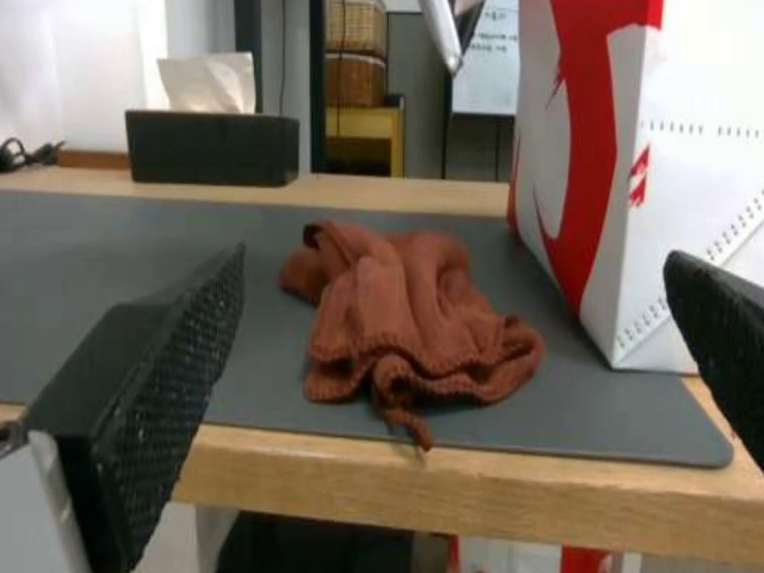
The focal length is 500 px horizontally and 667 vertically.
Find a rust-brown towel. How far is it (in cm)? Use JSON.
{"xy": [404, 328], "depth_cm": 24.8}
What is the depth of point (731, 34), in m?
0.249
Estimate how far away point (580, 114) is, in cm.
31.4
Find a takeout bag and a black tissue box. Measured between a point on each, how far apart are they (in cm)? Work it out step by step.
Takeout bag: at (713, 17), depth ~ 24.7 cm
Black tissue box: at (177, 148), depth ~ 76.1 cm
Difference in the image plane ~ 50.5 cm
Depth difference = 76.1 - 24.7 = 51.4 cm
Distance = sqrt(difference in the image plane**2 + depth difference**2) = sqrt(50.5**2 + 51.4**2) = 72.1 cm
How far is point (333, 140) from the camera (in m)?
2.327
